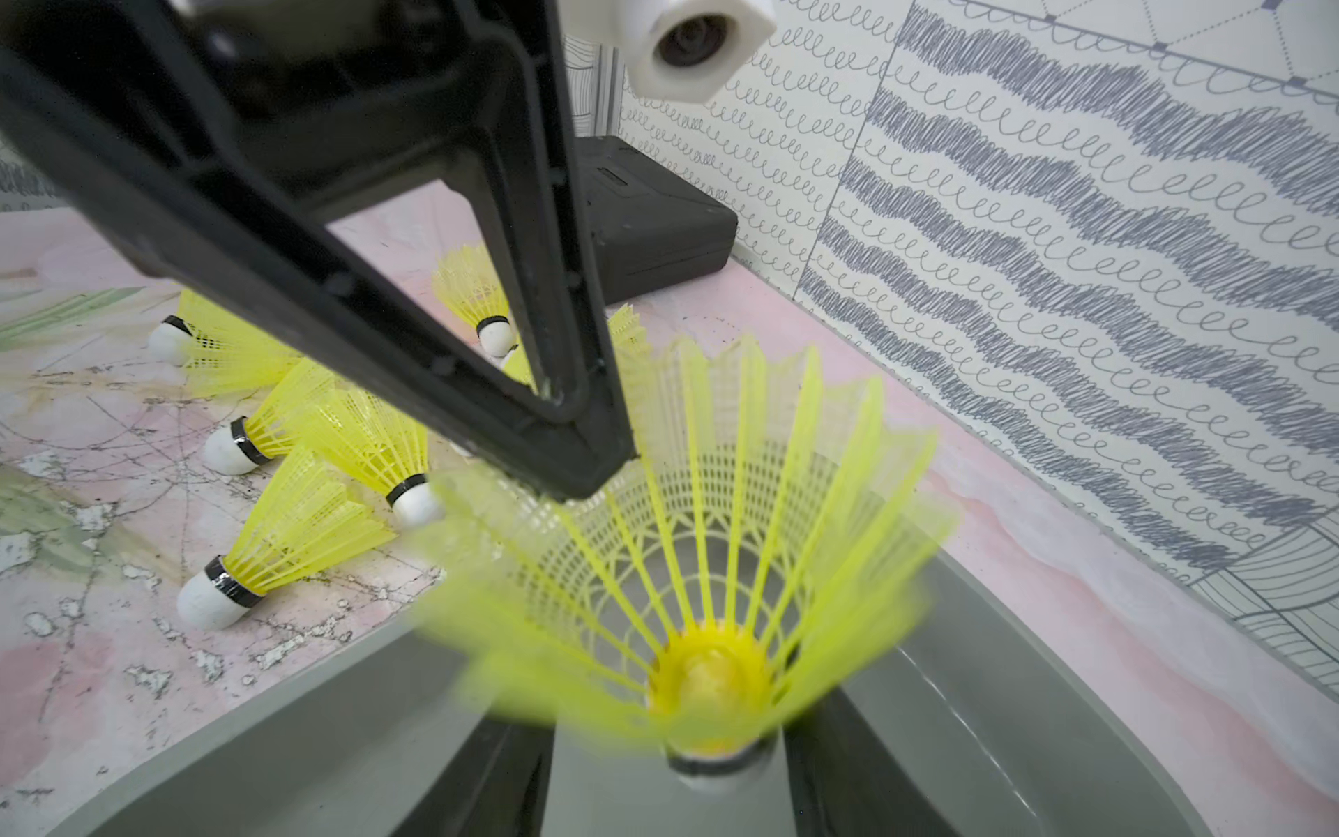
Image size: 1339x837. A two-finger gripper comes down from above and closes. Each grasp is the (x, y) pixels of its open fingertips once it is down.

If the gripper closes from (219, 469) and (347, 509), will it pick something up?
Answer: No

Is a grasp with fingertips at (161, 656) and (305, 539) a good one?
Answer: No

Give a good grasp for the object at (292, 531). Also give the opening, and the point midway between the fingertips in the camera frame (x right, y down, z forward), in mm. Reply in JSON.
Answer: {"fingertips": [[250, 492], [409, 556]], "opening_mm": 87, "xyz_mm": [-163, 52, 228]}

